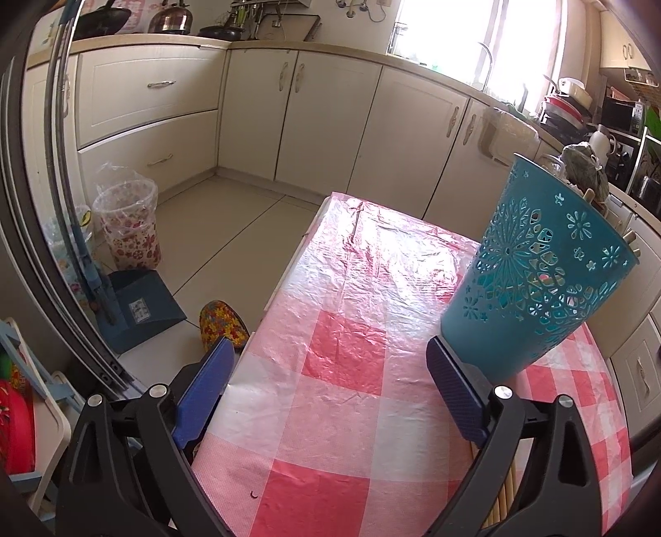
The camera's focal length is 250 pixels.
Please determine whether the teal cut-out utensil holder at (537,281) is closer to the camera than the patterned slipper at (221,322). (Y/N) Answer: Y
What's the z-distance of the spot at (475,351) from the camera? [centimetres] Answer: 16.9 cm
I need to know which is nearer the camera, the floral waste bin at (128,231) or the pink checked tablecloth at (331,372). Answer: The pink checked tablecloth
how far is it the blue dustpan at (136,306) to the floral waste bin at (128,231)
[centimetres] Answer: 21.7 cm
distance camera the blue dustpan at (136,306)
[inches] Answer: 22.9 in
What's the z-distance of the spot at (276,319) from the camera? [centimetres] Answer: 17.3 cm
